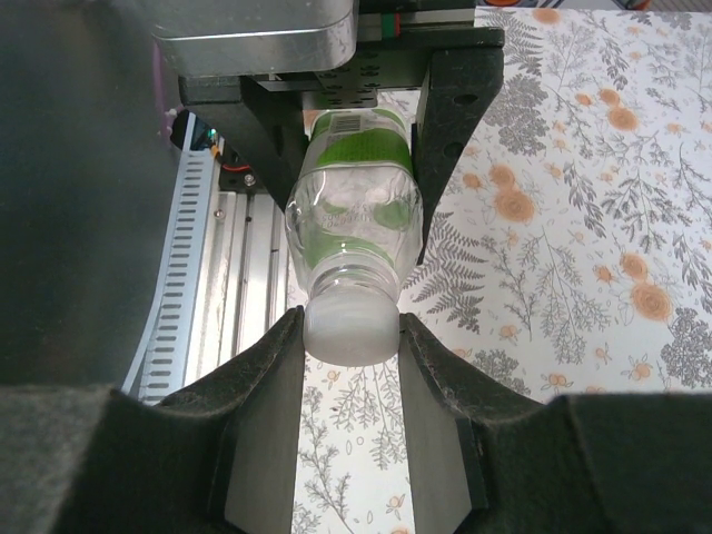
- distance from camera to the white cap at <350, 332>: 135 mm
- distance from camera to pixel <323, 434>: 382 mm
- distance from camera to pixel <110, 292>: 432 mm
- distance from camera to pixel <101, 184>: 489 mm
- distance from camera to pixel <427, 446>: 86 mm
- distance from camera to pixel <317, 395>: 397 mm
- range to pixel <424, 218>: 202 mm
